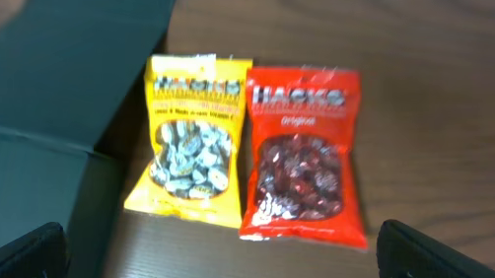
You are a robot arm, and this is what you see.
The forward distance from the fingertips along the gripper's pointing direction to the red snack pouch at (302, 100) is 22.3cm.
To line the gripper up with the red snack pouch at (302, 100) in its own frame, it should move 8.1cm right and 3.2cm down.
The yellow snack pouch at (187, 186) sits 21.3cm from the gripper's fingertips.
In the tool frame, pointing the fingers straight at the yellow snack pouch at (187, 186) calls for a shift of 2.9cm left and 10.5cm down.
